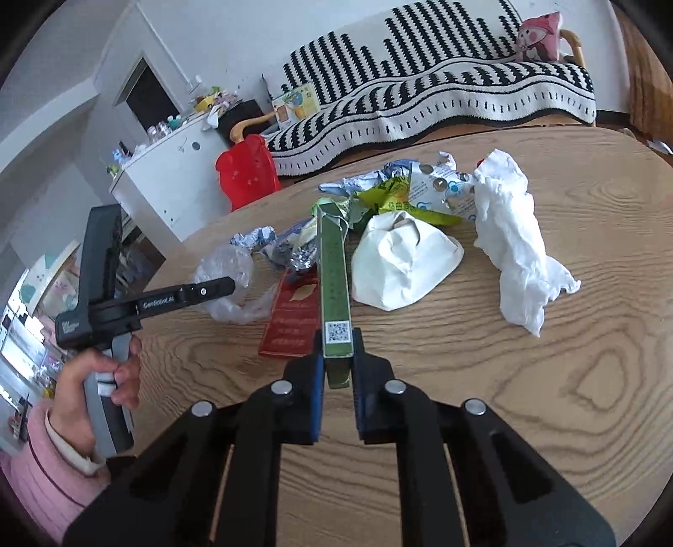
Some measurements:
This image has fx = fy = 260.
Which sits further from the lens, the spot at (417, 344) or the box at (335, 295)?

Of the box at (335, 295) and the spot at (417, 344), the one sitting further away is the spot at (417, 344).

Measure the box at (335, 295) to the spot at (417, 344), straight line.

The spot at (417, 344) lies at a distance from the box at (335, 295) of about 8.0 cm.

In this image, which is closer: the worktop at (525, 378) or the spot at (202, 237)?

Depth-wise, of the worktop at (525, 378) and the spot at (202, 237), the nearer is the worktop at (525, 378).

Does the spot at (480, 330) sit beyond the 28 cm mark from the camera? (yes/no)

No.

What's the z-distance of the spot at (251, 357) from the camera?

Along the camera's viewing axis, the spot at (251, 357) is 22.0 cm out.

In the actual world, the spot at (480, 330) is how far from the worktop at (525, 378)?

From the spot at (480, 330) to the worktop at (525, 378) it is 4.4 cm.

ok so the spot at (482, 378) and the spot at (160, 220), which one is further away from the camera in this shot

Measured from the camera, the farther of the spot at (482, 378) and the spot at (160, 220) is the spot at (160, 220).

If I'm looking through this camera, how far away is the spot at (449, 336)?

The spot at (449, 336) is at a depth of 15.2 cm.

